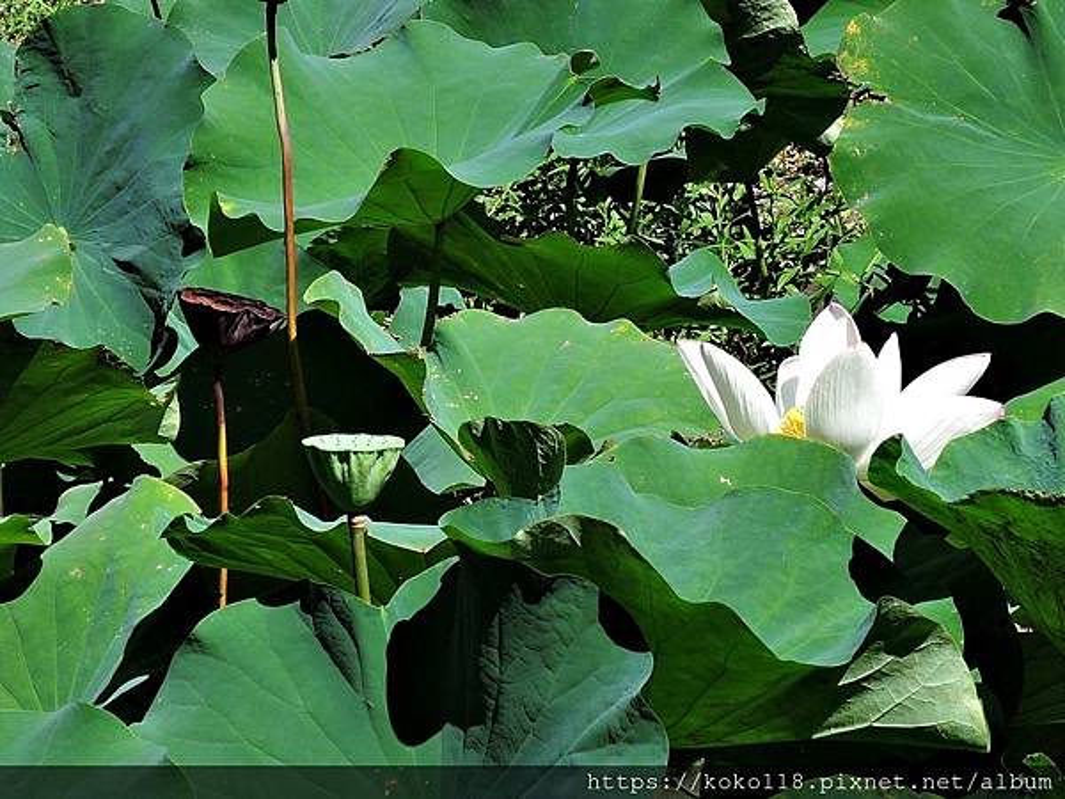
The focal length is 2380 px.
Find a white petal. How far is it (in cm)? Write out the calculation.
Position in the image: (847, 402)
Endpoints: (840, 448), (858, 347)
Span in the image = sqrt((858 - 840)^2 + (448 - 347)^2) = 103 px
Real span: about 8.3 cm
Distance from the camera = focal length * real span / span in the image = 2380 * 8.3 / 103 = 191.8 cm
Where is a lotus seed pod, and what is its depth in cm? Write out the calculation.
Position in the image: (354, 466)
Endpoints: (311, 469), (398, 462)
Span in the image = sqrt((398 - 311)^2 + (469 - 462)^2) = 87 px
Real span: about 6.2 cm
Distance from the camera = focal length * real span / span in the image = 2380 * 6.2 / 87 = 169.6 cm
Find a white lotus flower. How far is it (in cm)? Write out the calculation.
Position in the image: (844, 393)
Endpoints: (694, 379), (1003, 411)
Span in the image = sqrt((1003 - 694)^2 + (411 - 379)^2) = 311 px
Real span: about 25.3 cm
Distance from the camera = focal length * real span / span in the image = 2380 * 25.3 / 311 = 193.6 cm
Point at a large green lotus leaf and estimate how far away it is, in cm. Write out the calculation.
Position in the image: (725, 647)
Endpoints: (464, 508), (986, 727)
Span in the image = sqrt((986 - 464)^2 + (727 - 508)^2) = 566 px
Real span: about 39.5 cm
Distance from the camera = focal length * real span / span in the image = 2380 * 39.5 / 566 = 166.1 cm
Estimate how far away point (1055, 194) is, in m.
2.34
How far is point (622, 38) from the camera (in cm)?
268.2
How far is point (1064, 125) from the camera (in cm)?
244.2
